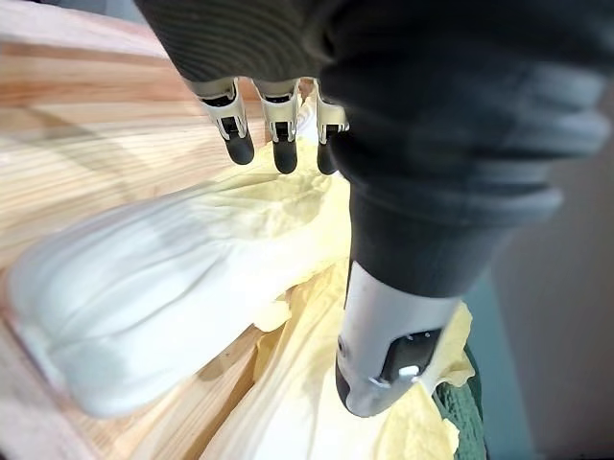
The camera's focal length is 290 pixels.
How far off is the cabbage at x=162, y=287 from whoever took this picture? 13.6 cm
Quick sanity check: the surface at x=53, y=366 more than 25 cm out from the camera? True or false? false
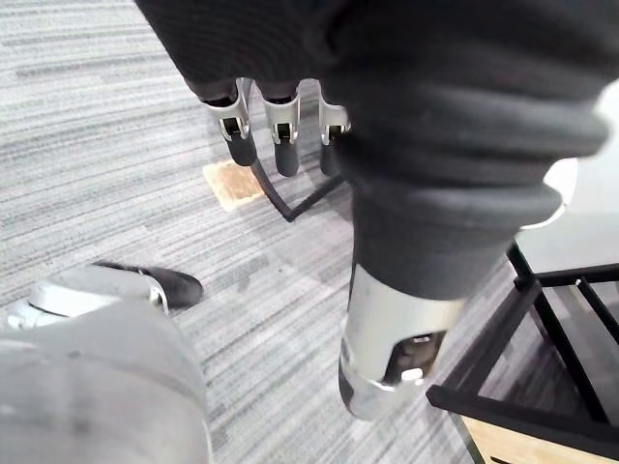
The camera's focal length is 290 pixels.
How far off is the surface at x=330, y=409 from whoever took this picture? 67.4 cm
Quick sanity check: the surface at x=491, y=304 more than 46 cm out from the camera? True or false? true
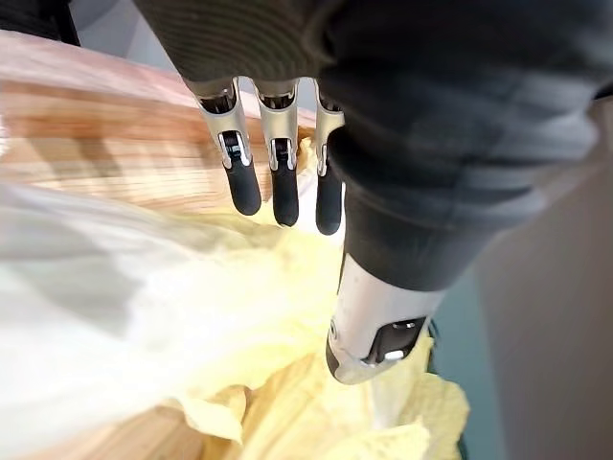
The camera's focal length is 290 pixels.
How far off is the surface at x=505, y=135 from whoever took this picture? 4.9 cm
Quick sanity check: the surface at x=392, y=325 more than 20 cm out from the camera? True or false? false
